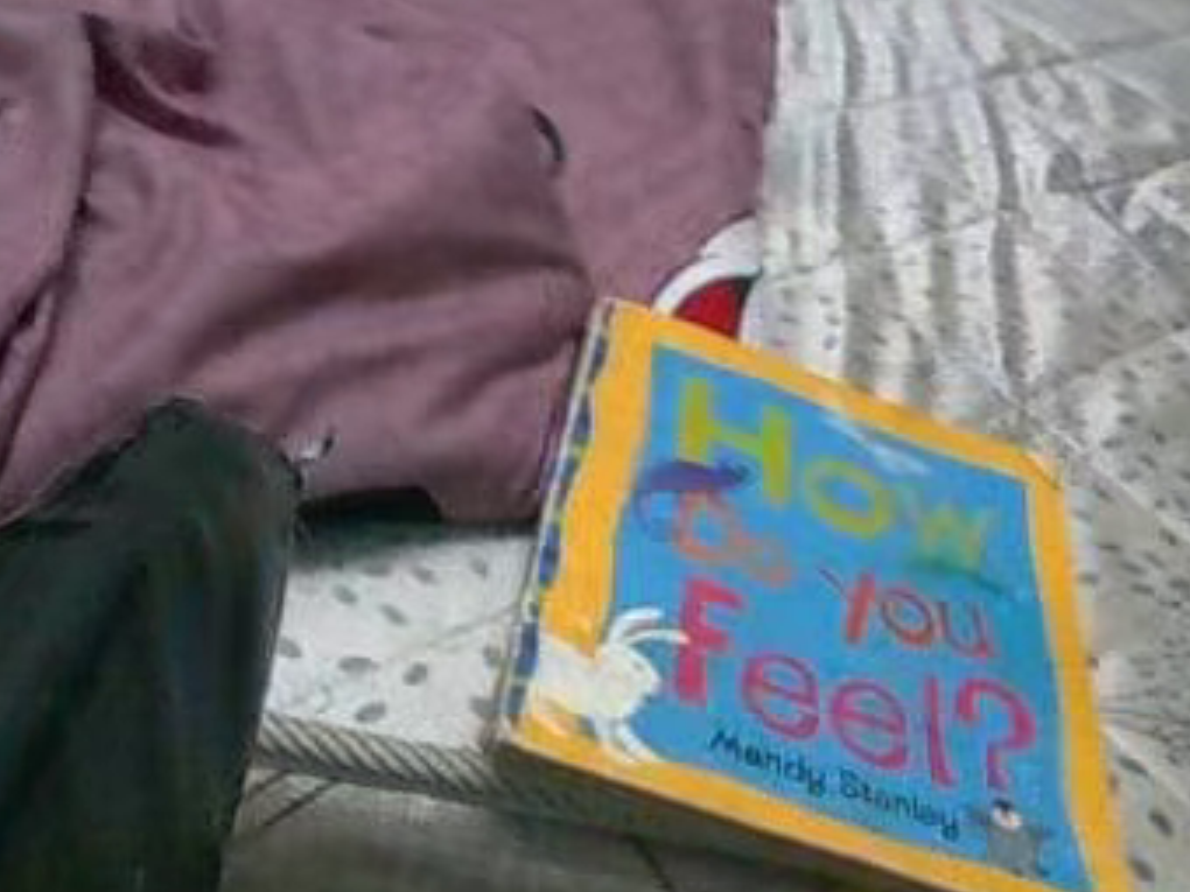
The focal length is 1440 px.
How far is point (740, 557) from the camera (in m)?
0.40
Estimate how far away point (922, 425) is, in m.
0.48
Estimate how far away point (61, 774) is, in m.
0.06
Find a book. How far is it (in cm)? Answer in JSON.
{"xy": [803, 606], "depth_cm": 39.3}
